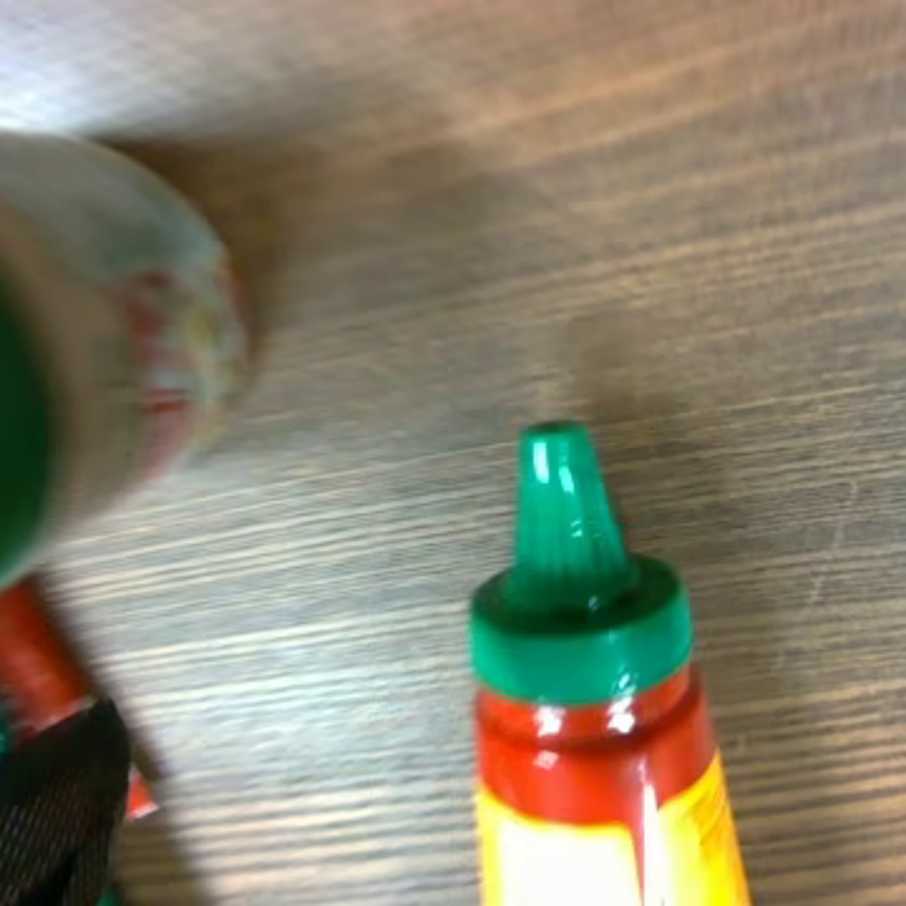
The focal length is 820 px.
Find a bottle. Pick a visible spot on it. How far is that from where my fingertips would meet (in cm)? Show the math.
Where the fingertips would meet: pixel (519, 750), depth ~ 9.5 cm
Bottle: pixel (605, 804), depth ~ 13.1 cm
Ahead = object depth - fingertip depth = 13.1 - 9.5 = 3.6 cm
Right of the fingertips ~ 1.4 cm
Down from the fingertips ~ 2.2 cm
Straight-line distance = sqrt(ahead**2 + right**2 + down**2) = sqrt(3.6**2 + 1.4**2 + 2.2**2) = 4.4 cm
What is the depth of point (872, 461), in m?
0.155
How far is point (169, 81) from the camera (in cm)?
14.7
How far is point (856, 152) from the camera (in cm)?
13.8
